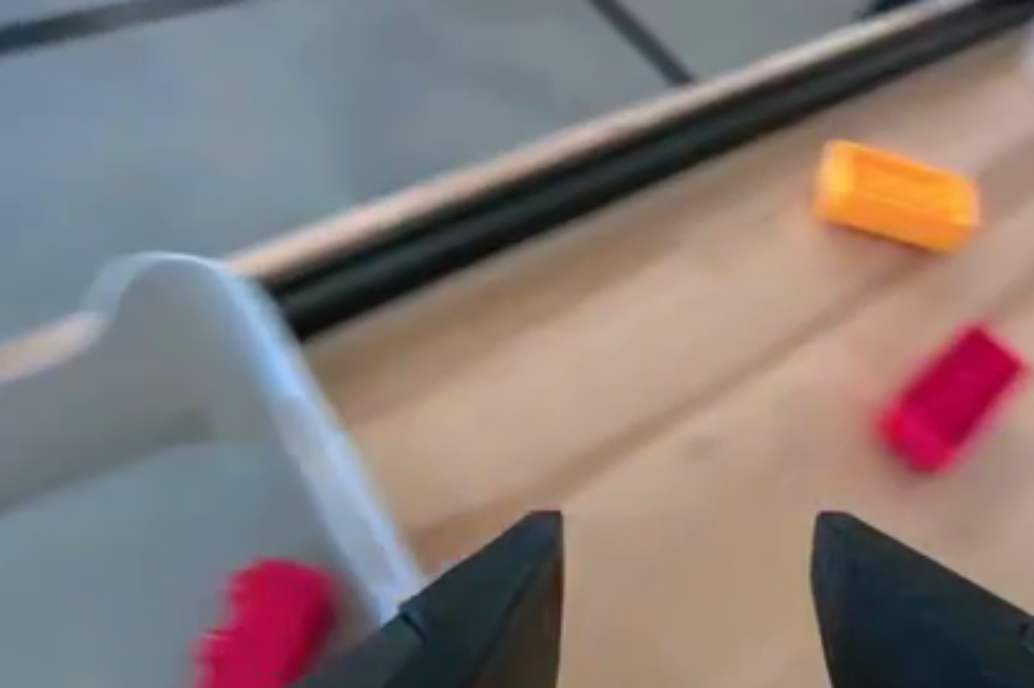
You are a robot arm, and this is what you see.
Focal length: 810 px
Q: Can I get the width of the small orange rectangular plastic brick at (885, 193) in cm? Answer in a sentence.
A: The breadth of the small orange rectangular plastic brick at (885, 193) is about 3.5 cm.
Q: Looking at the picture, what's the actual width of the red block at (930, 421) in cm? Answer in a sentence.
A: The red block at (930, 421) measures 3.0 cm across.
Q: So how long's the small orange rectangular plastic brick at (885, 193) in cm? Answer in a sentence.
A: Physically, the small orange rectangular plastic brick at (885, 193) is about 7.4 cm in length.
